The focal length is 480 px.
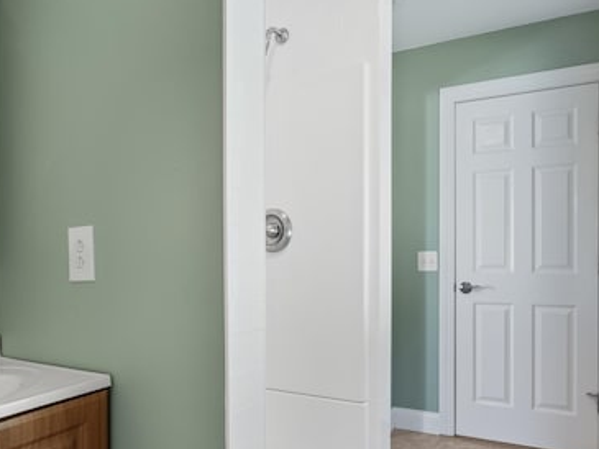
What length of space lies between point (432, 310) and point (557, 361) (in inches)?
29.0

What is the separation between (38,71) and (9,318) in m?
0.66

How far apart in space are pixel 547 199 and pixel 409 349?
121cm

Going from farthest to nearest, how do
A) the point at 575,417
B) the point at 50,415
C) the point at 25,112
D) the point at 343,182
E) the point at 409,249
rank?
the point at 409,249 → the point at 575,417 → the point at 343,182 → the point at 25,112 → the point at 50,415

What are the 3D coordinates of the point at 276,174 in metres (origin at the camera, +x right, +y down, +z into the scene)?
(-0.09, -0.19, 1.96)

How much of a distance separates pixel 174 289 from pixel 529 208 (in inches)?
89.9

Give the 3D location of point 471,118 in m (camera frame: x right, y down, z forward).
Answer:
(1.03, -0.62, 2.89)

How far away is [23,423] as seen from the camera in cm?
93

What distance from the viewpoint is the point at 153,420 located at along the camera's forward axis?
3.46 feet

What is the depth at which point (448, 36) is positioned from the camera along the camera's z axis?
9.72 ft

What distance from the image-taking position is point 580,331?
2.53m

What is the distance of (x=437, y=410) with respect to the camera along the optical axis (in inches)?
113

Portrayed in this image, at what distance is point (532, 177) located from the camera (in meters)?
2.69

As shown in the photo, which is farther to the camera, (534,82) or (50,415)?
(534,82)

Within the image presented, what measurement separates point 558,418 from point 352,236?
1.79m

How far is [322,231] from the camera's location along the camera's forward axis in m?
1.84

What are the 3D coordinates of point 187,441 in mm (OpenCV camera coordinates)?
(-235, 462, 1000)

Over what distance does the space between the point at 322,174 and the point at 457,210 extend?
4.41 feet

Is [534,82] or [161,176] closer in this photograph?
[161,176]

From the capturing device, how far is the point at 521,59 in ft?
9.14

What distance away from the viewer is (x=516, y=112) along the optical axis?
2.76m

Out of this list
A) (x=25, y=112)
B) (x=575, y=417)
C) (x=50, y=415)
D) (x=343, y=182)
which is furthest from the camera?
(x=575, y=417)

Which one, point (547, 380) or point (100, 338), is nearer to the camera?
point (100, 338)
